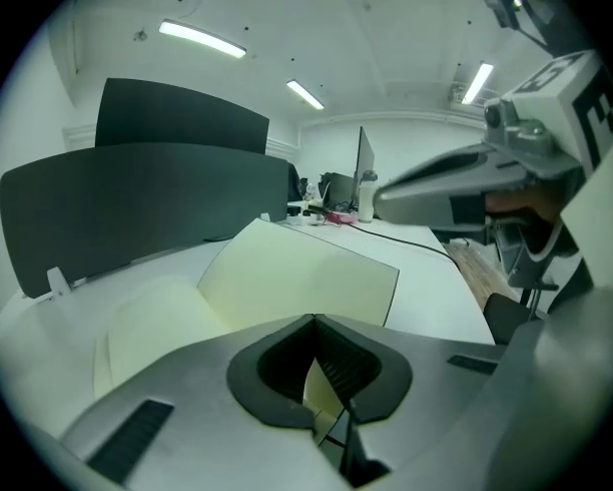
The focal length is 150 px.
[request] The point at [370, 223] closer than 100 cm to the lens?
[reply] yes
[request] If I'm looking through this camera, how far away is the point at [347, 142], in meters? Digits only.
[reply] 3.417
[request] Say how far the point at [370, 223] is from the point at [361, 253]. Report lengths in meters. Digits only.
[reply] 0.363
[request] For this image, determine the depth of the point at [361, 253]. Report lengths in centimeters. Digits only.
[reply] 35.7
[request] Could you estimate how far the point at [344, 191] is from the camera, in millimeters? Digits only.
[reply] 973
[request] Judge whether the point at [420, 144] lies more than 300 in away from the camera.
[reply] no
